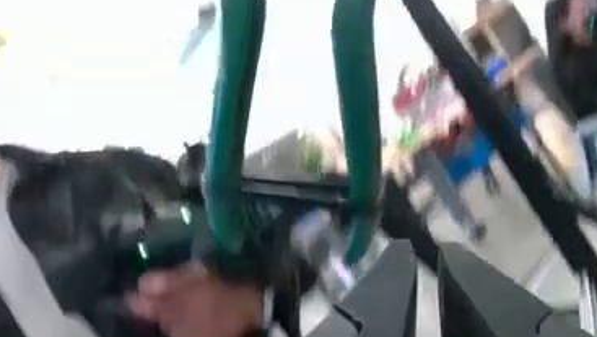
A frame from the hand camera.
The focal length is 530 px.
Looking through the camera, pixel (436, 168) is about 4484 mm away.
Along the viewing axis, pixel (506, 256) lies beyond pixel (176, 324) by 2980 mm.
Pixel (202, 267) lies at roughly 581 mm from the camera.
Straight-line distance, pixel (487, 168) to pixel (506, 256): 1296 mm.
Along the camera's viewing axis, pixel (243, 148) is 158 mm out.
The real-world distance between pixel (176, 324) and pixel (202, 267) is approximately 74 mm.
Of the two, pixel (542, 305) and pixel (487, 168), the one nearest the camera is pixel (542, 305).
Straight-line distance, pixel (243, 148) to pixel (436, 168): 4495 mm.
